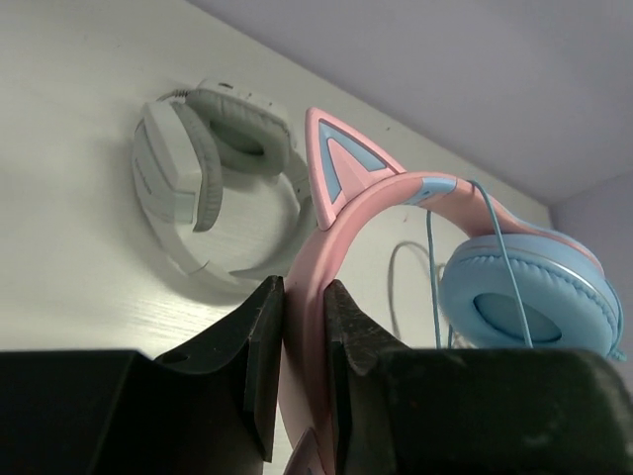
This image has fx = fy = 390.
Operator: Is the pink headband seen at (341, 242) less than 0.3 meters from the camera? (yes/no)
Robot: yes
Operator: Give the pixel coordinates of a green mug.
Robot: I can't tell, because I don't see any green mug.
